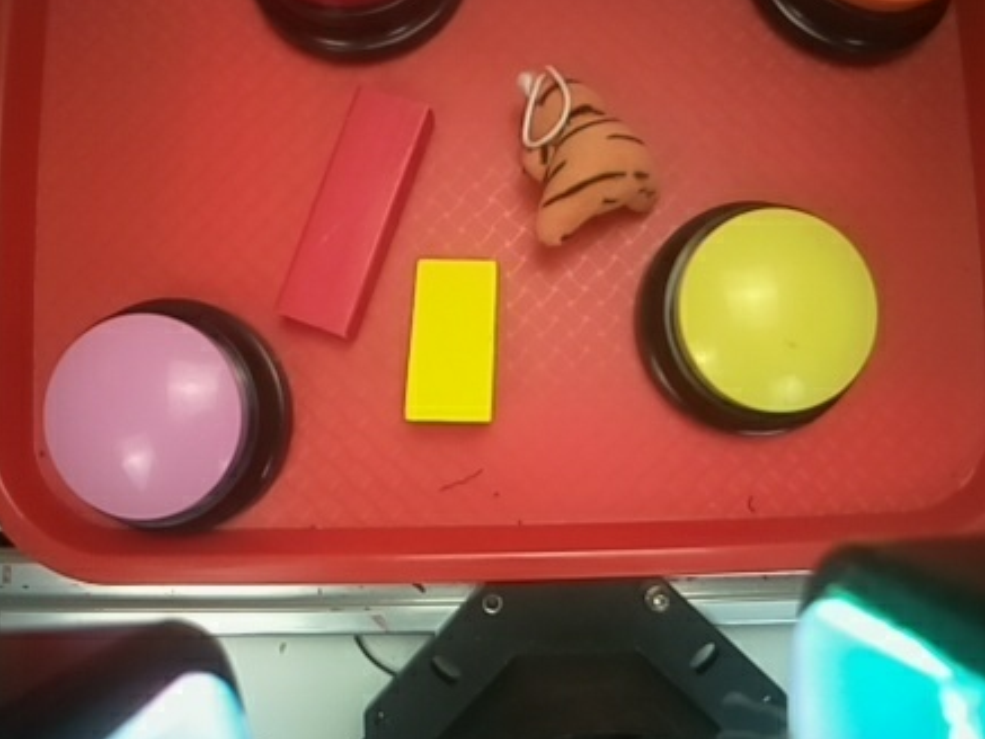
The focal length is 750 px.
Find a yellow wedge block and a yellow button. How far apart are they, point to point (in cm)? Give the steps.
Yellow wedge block: at (451, 341), depth ≈ 26.1 cm
Yellow button: at (765, 309), depth ≈ 24.6 cm
Offset in the image plane ≈ 10.6 cm
Depth offset = 26.1 - 24.6 = 1.5 cm
Straight-line distance = sqrt(offset in the image plane^2 + depth offset^2) = sqrt(10.6^2 + 1.5^2) = 10.7 cm
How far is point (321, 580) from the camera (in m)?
0.263
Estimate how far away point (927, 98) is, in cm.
29.3
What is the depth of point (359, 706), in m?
0.277
